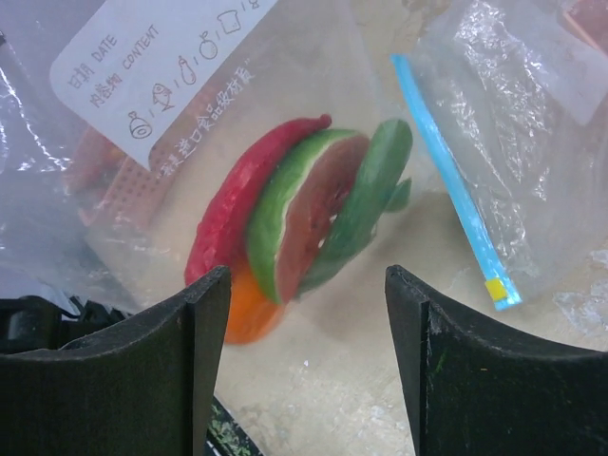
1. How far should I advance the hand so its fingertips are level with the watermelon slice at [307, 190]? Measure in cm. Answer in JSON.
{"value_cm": 8.1}
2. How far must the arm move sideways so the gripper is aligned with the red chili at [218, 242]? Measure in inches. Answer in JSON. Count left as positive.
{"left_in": 2.2}
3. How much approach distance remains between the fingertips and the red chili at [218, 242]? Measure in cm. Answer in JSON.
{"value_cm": 5.8}
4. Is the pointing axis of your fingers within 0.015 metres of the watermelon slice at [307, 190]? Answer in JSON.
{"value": false}
